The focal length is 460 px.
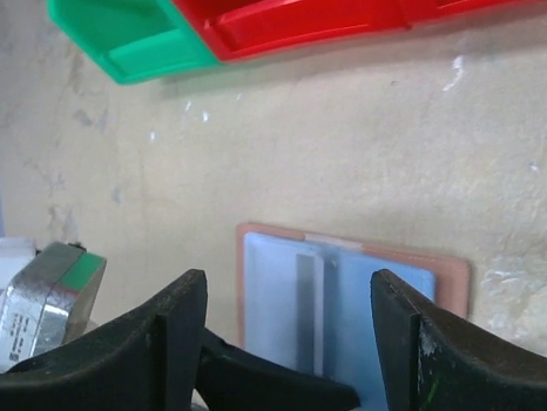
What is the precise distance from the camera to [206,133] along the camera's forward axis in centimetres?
34.0

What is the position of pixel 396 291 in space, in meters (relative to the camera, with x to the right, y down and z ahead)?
(0.032, 0.023, 0.118)

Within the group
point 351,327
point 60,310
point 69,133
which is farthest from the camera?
point 69,133

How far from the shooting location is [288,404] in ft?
0.823

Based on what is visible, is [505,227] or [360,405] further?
[360,405]

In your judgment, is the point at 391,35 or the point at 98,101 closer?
the point at 391,35

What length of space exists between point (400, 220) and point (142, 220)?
251 mm

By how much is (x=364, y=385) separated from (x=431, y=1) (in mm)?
195

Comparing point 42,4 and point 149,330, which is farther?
point 42,4

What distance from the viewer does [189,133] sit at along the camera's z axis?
1.160 ft

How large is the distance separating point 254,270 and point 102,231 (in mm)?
226

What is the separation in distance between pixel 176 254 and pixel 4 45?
419 millimetres

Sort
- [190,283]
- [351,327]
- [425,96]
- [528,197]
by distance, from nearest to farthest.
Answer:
[190,283]
[528,197]
[425,96]
[351,327]

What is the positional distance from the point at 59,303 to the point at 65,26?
23.0cm

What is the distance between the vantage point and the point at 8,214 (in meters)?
0.656

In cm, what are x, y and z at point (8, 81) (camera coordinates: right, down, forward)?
(-33.6, -15.7, 60.2)

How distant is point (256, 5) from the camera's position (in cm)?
23.1

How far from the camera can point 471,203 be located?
0.694 ft

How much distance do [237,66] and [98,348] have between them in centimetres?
25.7

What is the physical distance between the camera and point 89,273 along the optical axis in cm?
18.1

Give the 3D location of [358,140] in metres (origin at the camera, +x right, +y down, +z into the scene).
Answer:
(0.046, -0.035, 0.251)

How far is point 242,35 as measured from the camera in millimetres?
249

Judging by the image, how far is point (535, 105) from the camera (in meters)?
0.190
